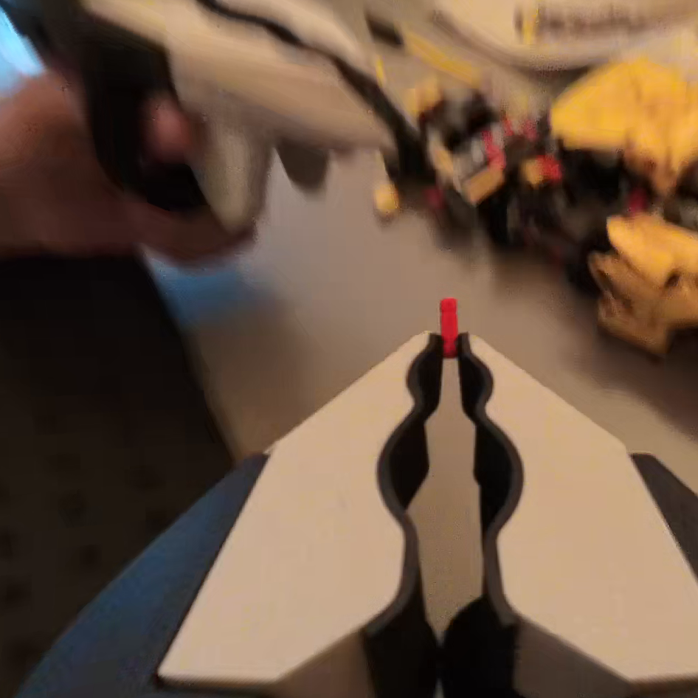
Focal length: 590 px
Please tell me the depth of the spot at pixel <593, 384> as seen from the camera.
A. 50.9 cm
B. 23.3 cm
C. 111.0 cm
B
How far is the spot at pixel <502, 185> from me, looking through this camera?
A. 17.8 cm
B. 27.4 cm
B
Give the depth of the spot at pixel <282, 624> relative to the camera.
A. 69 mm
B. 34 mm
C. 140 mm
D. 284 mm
A
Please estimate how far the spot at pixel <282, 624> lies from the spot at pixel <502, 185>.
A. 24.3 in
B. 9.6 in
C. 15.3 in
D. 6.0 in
B
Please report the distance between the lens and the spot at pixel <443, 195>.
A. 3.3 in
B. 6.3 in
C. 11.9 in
C
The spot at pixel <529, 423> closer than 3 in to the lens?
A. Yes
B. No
B
